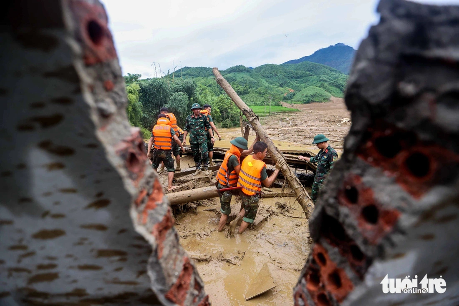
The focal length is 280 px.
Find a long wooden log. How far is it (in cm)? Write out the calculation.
Pixel: (271, 147)
Edge pixels: (215, 67), (312, 209)
Span in pixels = sqrt((312 - 215)^2 + (209 - 67)^2) = 172 px
Real span ≈ 293.5 cm
Distance = focal length * real span / span in pixels = 280 * 293.5 / 172 = 477.8 cm
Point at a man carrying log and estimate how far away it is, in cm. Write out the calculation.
Pixel: (231, 176)
Edge pixels: (219, 231), (239, 137)
Span in pixels = sqrt((239 - 219)^2 + (231 - 137)^2) = 96 px
Real span ≈ 160.1 cm
Distance = focal length * real span / span in pixels = 280 * 160.1 / 96 = 467.0 cm
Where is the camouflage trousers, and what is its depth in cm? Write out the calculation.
Pixel: (249, 206)
Edge pixels: (246, 194), (252, 222)
Span in pixels = sqrt((252 - 246)^2 + (222 - 194)^2) = 29 px
Real span ≈ 46.0 cm
Distance = focal length * real span / span in pixels = 280 * 46.0 / 29 = 444.1 cm
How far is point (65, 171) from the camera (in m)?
1.697
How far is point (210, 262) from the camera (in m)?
4.123
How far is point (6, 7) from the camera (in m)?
1.465
